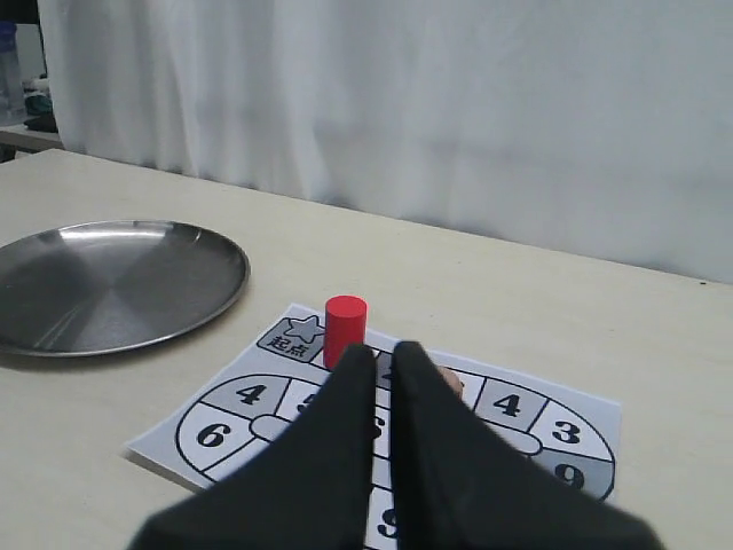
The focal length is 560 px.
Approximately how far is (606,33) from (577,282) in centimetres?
26.7

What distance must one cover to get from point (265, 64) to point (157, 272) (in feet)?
1.093

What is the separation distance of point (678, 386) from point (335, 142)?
0.497 meters

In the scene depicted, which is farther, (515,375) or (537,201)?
(537,201)

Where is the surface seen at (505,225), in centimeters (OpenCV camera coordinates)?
(18.0, -3.5, 72.7)

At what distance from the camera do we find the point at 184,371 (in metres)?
0.452

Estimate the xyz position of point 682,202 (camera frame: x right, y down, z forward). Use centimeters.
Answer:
(35.4, -5.6, 63.8)

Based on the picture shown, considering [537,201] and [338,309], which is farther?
[537,201]

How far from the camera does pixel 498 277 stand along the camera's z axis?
0.633m

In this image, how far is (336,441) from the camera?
77 millimetres

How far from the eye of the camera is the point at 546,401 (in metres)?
0.444

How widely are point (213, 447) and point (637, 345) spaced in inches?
15.18

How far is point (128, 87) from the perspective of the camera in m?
0.855

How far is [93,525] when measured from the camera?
32.5 centimetres

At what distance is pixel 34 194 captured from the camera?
30.28 inches

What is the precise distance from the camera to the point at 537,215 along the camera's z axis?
70.6 centimetres

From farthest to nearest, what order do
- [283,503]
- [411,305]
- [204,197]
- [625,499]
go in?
[204,197] → [411,305] → [625,499] → [283,503]

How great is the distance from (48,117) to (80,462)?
3.121 ft

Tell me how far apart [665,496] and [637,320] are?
233 mm

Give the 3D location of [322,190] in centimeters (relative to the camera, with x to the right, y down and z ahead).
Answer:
(-6.2, -8.8, 80.7)

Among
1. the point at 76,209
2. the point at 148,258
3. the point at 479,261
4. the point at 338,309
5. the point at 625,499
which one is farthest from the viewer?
the point at 76,209

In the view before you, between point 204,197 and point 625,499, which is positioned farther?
point 204,197

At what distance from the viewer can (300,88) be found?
75.6 centimetres
